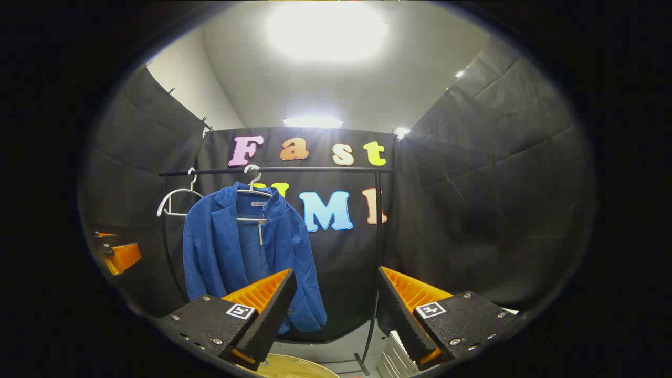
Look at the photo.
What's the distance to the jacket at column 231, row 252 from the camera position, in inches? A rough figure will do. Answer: Around 14 in.
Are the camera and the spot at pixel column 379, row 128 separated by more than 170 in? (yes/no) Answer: No.
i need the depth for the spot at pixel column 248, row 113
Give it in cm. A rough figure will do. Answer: Around 232 cm.
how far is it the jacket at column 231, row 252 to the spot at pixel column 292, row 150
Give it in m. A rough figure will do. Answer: Around 1.05 m.
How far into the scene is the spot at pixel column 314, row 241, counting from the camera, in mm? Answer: Around 982 mm.
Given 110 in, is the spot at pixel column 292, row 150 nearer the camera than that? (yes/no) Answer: Yes.
